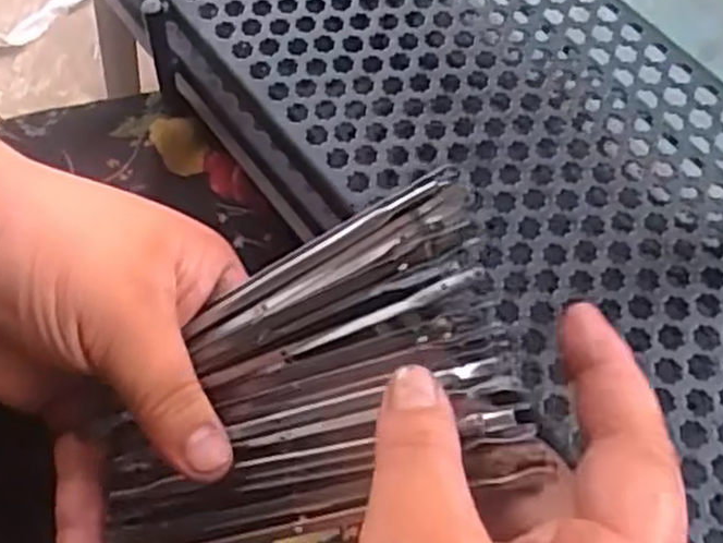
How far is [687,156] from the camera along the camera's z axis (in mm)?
319

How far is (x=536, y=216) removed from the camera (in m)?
0.30

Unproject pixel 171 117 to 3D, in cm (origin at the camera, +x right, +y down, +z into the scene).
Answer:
(-8.9, -7.2, 38.9)

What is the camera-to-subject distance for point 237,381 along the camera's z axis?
273mm

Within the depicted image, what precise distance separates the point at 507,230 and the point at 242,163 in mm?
130

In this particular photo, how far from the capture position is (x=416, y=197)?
0.26 m

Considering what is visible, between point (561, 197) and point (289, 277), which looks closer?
point (289, 277)

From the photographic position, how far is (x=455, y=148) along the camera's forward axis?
0.31 m

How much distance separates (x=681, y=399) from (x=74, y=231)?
191 millimetres

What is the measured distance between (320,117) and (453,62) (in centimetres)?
5.6

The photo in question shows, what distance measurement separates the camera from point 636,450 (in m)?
0.22

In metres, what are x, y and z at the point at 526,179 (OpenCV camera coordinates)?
(0.057, -0.033, 0.310)

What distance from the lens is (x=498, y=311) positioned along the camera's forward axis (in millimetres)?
292

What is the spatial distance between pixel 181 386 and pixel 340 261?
6.0 centimetres

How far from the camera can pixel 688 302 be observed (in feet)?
0.97

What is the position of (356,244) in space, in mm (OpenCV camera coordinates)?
(-2, -9, 263)

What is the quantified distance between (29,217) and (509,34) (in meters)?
0.19

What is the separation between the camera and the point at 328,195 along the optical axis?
312mm

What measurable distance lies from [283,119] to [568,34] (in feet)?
0.38
